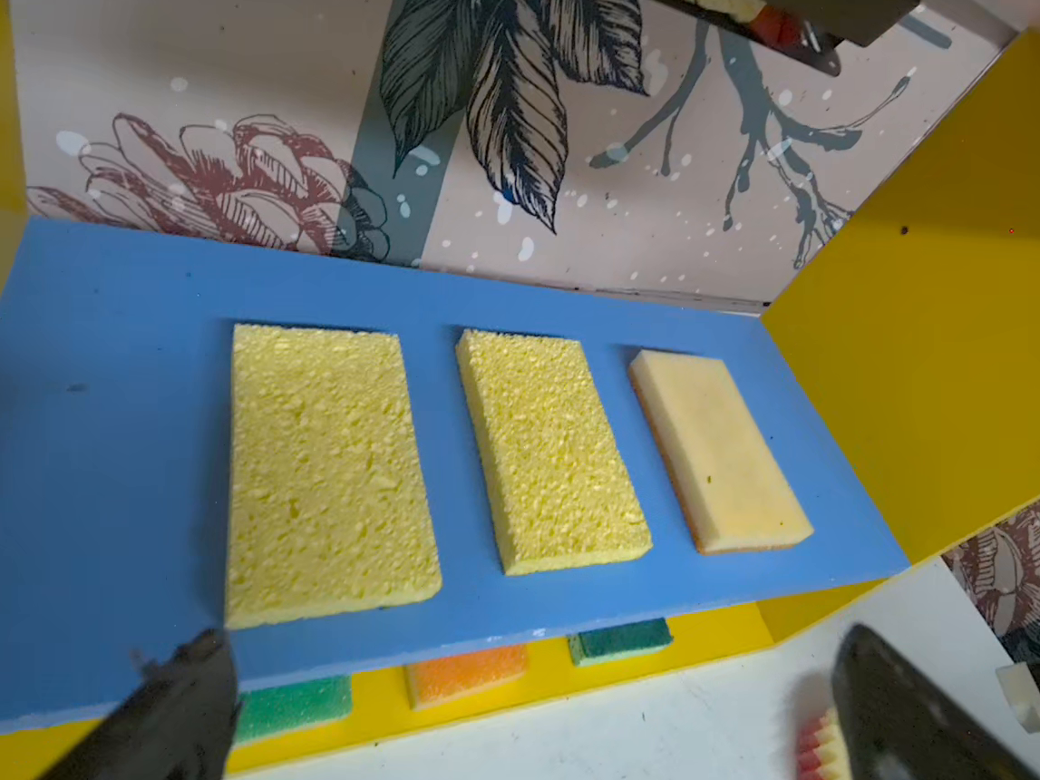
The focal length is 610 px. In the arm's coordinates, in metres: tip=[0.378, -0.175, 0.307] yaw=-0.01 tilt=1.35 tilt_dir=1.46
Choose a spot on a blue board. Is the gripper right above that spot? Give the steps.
Blue board: pixel (66, 563)
Where the gripper would land: below the image
Offset right in the image ~ -0.101 m
Offset up in the image ~ 0.067 m
Image right, in the arm's axes = (cos(yaw), sin(yaw)) = (cos(-0.01), sin(-0.01)) = (1.000, -0.010)
Image up, in the arm's axes = (-sin(yaw), cos(yaw)) = (0.010, 1.000)
Move = offset right * image right + offset up * image up = -0.101 * (1.000, -0.010) + 0.067 * (0.010, 1.000) = (-0.100, 0.068) m
Goal = tip + move = (0.378, -0.175) + (-0.100, 0.068) = (0.278, -0.107) m
Length of the move = sqrt((-0.100)**2 + 0.068**2) = 0.121 m
Lined up (within 0.02 m)? 0.121 >= 0.02, so no
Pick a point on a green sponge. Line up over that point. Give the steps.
Green sponge: pixel (290, 707)
Where the gripper would land: below the image
Offset right in the image ~ -0.007 m
Offset up in the image ~ 0.071 m
Image right, in the arm's axes = (cos(yaw), sin(yaw)) = (cos(-0.01), sin(-0.01)) = (1.000, -0.010)
Image up, in the arm's axes = (-sin(yaw), cos(yaw)) = (0.010, 1.000)
Move = offset right * image right + offset up * image up = -0.007 * (1.000, -0.010) + 0.071 * (0.010, 1.000) = (-0.006, 0.071) m
Goal = tip + move = (0.378, -0.175) + (-0.006, 0.071) = (0.372, -0.104) m
Length of the move = sqrt((-0.006)**2 + 0.071**2) = 0.071 m
Lined up before moving (within 0.02 m)? 0.071 >= 0.02, so no
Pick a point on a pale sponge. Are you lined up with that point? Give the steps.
Pale sponge: pixel (332, 545)
Where the gripper would land: below the image
Offset right in the image ~ -0.019 m
Offset up in the image ~ 0.083 m
Image right, in the arm's axes = (cos(yaw), sin(yaw)) = (cos(-0.01), sin(-0.01)) = (1.000, -0.010)
Image up, in the arm's axes = (-sin(yaw), cos(yaw)) = (0.010, 1.000)
Move = offset right * image right + offset up * image up = -0.019 * (1.000, -0.010) + 0.083 * (0.010, 1.000) = (-0.018, 0.083) m
Goal = tip + move = (0.378, -0.175) + (-0.018, 0.083) = (0.360, -0.092) m
Length of the move = sqrt((-0.018)**2 + 0.083**2) = 0.085 m
Lined up (within 0.02 m)? 0.085 >= 0.02, so no
